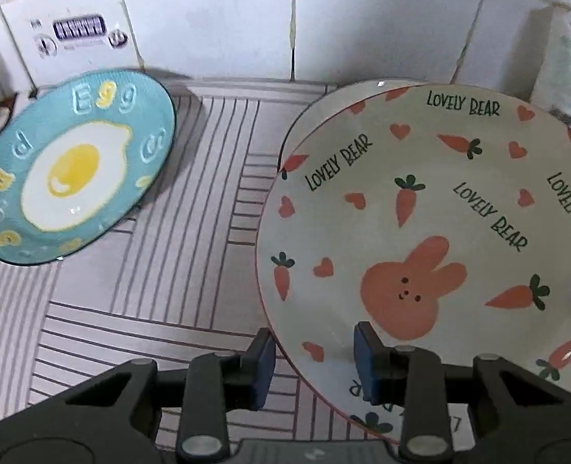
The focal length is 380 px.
**Question:** How far is pixel <45, 272> away from pixel <397, 292>? Give it in m. Answer in JSON.
**Answer:** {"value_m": 0.232}

**Question:** Give a pixel on a cream rabbit plate, and its distance along the optical axis in m. Answer in JSON.
**Answer:** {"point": [452, 236], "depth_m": 0.184}

**Question:** Point to the blue egg plate, then give the depth in m. Answer in JSON.
**Answer:** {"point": [74, 167], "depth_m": 0.282}

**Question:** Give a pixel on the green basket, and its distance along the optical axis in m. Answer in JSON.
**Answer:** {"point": null, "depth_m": null}

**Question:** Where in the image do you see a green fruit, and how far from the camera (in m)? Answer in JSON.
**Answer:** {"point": null, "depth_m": null}

